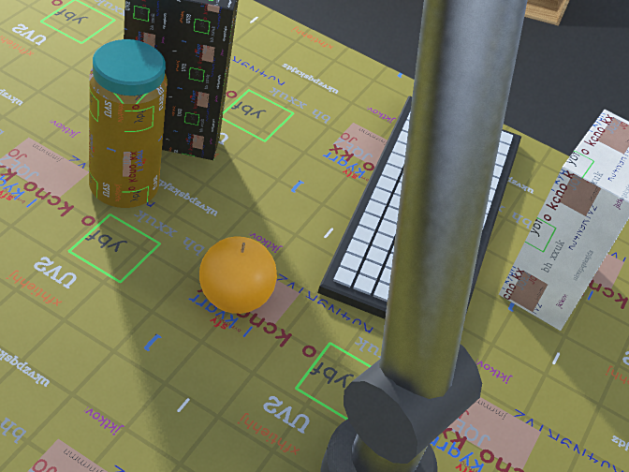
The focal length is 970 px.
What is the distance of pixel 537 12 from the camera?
2735mm

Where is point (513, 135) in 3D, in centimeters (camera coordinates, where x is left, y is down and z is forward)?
(-21.4, -10.8, 104.7)

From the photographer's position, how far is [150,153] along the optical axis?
85.4cm

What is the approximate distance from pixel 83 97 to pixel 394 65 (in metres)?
1.570

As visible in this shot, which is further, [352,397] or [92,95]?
[92,95]

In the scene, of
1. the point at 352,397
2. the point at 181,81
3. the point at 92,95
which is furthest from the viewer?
the point at 181,81

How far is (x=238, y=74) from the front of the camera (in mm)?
1059

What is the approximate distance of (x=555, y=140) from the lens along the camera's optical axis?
2375 mm

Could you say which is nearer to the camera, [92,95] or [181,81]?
[92,95]

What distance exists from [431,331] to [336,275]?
28.1cm

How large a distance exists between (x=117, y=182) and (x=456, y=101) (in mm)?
454

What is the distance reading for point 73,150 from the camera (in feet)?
3.076

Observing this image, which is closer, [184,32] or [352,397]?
[352,397]

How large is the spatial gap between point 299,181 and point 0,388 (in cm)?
35.8

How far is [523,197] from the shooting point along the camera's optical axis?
100.5 centimetres

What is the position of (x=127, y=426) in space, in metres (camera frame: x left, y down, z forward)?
(0.144, 0.147, 0.748)

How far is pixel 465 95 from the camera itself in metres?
0.483

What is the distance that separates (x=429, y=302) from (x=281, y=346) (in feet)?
0.899

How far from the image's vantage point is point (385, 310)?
0.855 metres

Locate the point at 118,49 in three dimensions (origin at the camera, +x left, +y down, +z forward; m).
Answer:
(0.165, -0.157, 0.814)

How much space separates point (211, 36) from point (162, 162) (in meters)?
0.151

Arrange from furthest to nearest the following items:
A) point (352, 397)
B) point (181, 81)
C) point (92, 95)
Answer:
point (181, 81) → point (92, 95) → point (352, 397)

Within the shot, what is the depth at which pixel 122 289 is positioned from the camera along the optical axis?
32.88 inches
